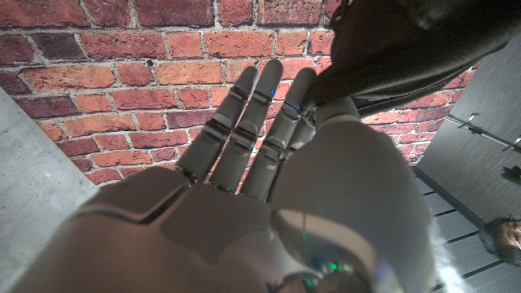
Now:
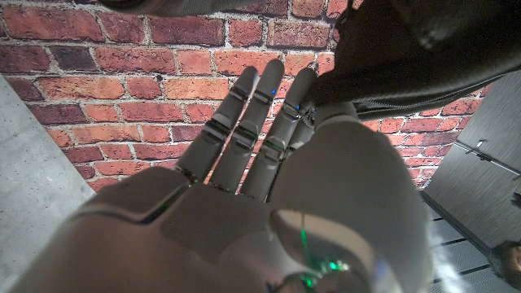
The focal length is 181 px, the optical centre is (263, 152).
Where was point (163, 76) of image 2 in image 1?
[153, 61]
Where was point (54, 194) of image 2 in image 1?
[53, 189]
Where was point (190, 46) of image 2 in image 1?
[179, 28]
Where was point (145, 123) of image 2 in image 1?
[139, 111]
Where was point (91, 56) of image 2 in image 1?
[77, 43]
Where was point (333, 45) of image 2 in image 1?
[325, 21]
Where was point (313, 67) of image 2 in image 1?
[306, 45]
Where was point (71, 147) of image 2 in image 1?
[65, 141]
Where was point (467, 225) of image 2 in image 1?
[457, 196]
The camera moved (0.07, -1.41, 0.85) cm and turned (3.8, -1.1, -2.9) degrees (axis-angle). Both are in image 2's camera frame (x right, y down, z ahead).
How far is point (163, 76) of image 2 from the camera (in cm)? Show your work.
Same point in image 1: (153, 61)
Lens distortion: small, but non-square pixels can throw off triangulation
Depth: about 51.5 cm
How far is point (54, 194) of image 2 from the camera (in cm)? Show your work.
Same point in image 1: (53, 189)
Lens distortion: small
Without the rotation = (53, 189) rotated by (-3.8, 1.1, 2.9) degrees = (56, 190)
Shift in y = 190 - 194 = -4 px, too small to triangulate
Depth: about 67.5 cm
